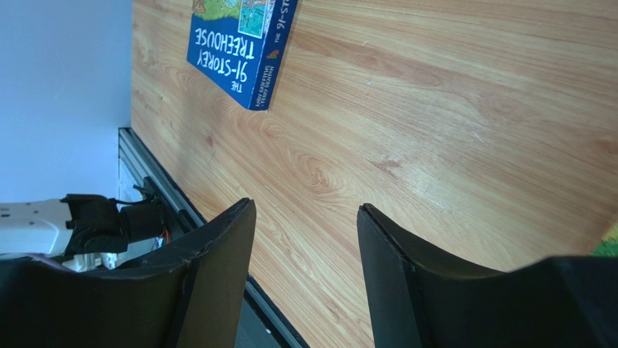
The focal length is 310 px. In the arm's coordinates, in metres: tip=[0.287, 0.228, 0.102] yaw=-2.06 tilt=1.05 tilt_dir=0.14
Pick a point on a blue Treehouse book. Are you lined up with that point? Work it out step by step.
Blue Treehouse book: pixel (239, 39)
Going straight down, the gripper lands at: (399, 187)
Offset right in the picture ≈ -0.148 m
Offset up in the picture ≈ 0.125 m
Picture right, in the arm's axes = (cos(yaw), sin(yaw)) = (cos(-2.06), sin(-2.06)) = (-0.470, -0.883)
Picture up, in the arm's axes = (-sin(yaw), cos(yaw)) = (0.883, -0.470)
Move = offset right × picture right + offset up × picture up = -0.148 × (-0.470, -0.883) + 0.125 × (0.883, -0.470) = (0.180, 0.072) m
Target = tip + move = (0.287, 0.228) + (0.180, 0.072) = (0.467, 0.300) m
Length of the move = √(0.180² + 0.072²) = 0.194 m
Lined up (within 0.02 m)? 0.194 ≥ 0.02, so no
